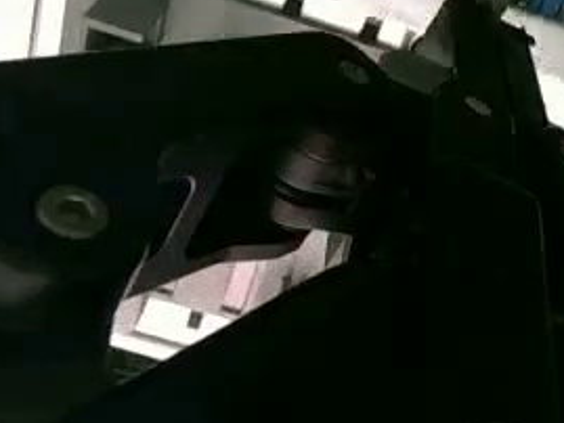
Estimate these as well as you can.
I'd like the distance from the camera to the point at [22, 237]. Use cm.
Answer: Approximately 7.4 cm.
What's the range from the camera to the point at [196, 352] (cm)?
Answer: That's 7.4 cm.
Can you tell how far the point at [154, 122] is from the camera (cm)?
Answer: 9.1 cm.
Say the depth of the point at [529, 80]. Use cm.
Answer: 14.1 cm.
